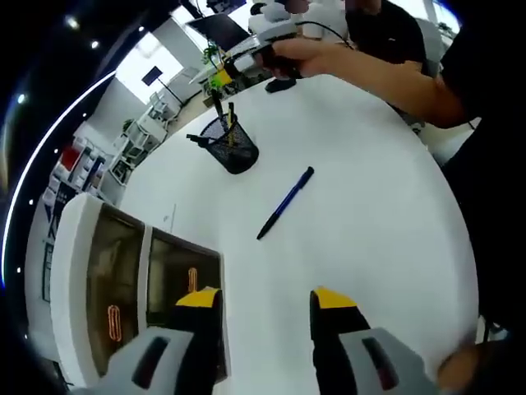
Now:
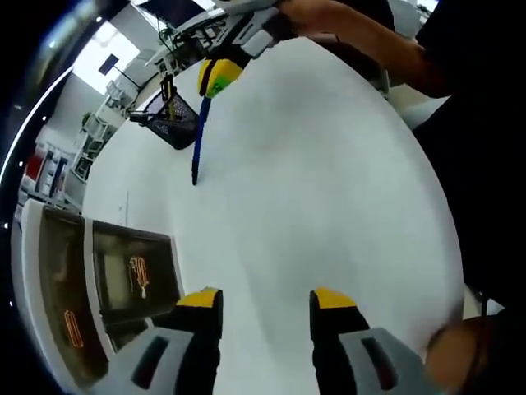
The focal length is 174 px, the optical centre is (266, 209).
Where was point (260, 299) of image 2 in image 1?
[299, 319]
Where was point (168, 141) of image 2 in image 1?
[224, 164]
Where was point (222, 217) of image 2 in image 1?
[273, 242]
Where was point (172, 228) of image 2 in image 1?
[220, 245]
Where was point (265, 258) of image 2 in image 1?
[309, 283]
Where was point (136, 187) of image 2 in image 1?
[184, 201]
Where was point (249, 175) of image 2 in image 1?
[301, 205]
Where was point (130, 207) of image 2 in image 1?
[176, 219]
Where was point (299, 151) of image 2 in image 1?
[348, 187]
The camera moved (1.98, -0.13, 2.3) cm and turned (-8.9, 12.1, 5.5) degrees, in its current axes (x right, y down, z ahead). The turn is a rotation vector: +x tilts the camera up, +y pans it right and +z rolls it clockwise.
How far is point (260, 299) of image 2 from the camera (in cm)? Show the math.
Same point in image 1: (299, 319)
Lens distortion: too large to triangulate
Depth ≈ 20.1 cm
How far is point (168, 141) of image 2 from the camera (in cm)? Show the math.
Same point in image 1: (224, 164)
Lens distortion: too large to triangulate
Depth ≈ 26.4 cm
